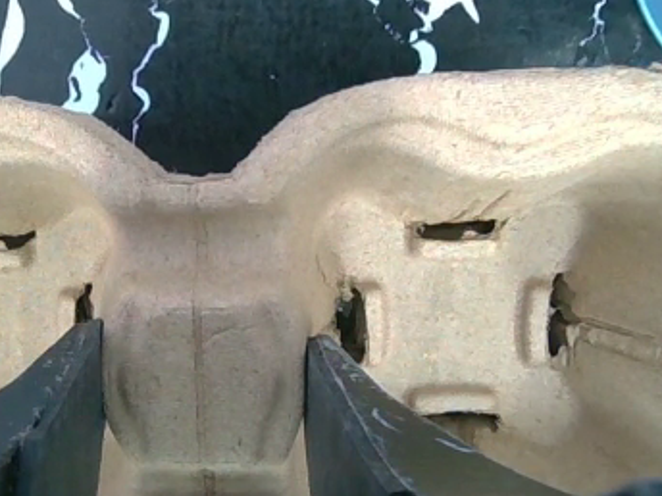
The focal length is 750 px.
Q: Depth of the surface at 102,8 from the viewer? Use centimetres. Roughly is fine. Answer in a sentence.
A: It's roughly 22cm from the lens.
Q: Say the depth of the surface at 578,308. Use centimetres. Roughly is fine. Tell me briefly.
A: Depth: 17cm.
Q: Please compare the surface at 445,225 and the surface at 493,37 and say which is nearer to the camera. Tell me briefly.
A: Closer: the surface at 445,225
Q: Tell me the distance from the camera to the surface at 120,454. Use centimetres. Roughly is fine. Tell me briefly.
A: About 14cm from the camera.
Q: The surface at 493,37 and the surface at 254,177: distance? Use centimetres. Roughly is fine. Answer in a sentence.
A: That's roughly 13cm.
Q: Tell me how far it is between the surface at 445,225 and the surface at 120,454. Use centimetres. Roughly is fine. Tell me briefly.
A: 8cm or so.
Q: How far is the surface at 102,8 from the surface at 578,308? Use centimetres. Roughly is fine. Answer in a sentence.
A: It's about 16cm.
